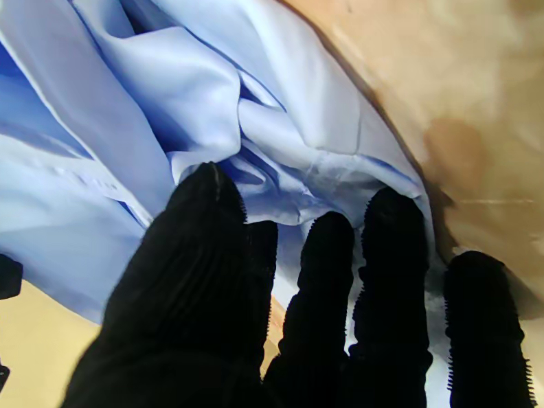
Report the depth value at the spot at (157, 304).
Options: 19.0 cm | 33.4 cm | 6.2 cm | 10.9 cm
6.2 cm
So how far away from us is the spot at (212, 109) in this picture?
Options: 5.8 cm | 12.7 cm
12.7 cm
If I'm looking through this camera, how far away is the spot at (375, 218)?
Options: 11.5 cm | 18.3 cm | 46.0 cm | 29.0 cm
11.5 cm
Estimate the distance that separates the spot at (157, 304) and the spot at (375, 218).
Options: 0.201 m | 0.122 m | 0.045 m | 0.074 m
0.074 m
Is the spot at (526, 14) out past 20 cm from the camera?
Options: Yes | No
No
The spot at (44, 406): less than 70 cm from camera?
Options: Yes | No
Yes
